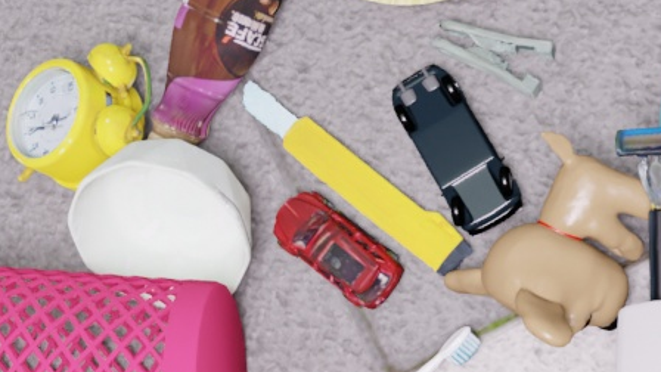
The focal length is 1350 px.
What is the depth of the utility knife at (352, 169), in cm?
86.1
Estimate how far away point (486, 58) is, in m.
0.832
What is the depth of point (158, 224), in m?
0.827
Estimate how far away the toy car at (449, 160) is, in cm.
83.4
